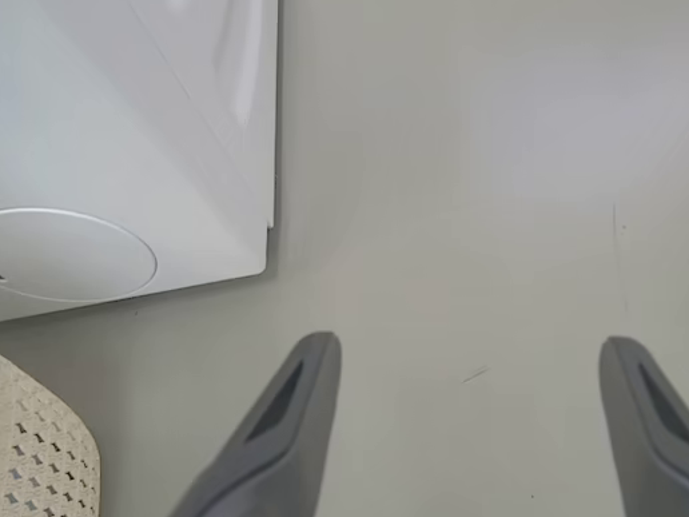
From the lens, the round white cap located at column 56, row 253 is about 0.42 m away.
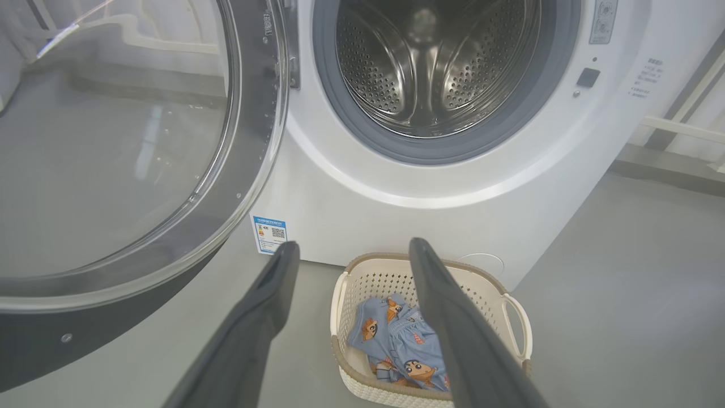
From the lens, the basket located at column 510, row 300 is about 0.44 m away.
